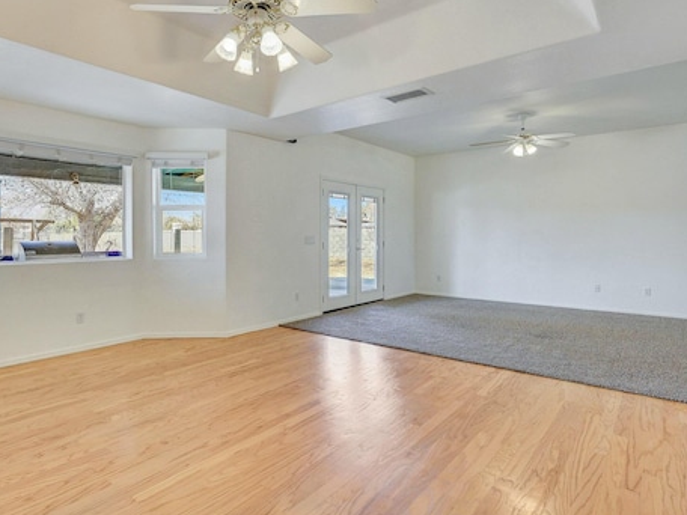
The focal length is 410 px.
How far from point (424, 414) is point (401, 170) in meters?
5.69

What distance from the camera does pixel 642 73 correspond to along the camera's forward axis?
398cm

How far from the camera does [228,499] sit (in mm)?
1891

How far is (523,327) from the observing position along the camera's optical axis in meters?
5.38

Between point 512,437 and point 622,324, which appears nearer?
point 512,437

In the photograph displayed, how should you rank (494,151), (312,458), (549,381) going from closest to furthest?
(312,458), (549,381), (494,151)

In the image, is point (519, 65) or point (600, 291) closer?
point (519, 65)

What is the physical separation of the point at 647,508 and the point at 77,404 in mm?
3327

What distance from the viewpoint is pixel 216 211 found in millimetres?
4660

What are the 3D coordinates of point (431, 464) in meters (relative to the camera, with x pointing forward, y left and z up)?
(2.25, -0.45, -1.08)

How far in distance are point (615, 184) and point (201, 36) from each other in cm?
615

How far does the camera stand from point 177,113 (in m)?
3.90

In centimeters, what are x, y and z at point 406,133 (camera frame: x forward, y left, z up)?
(612, -90, 186)

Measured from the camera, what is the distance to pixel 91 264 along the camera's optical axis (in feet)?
13.5

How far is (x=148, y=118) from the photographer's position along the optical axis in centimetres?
405

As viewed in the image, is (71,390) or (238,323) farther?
(238,323)

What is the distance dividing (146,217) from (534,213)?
5959 millimetres

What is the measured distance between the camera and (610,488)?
6.91 ft

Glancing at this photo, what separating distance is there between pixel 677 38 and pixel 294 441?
3.37 m

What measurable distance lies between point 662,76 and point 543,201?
3.02 meters

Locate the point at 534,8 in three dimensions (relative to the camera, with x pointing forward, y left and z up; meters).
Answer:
(2.63, -1.19, 1.58)

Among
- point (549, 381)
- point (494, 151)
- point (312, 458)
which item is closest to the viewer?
point (312, 458)

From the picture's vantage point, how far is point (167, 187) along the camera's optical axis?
4.61m
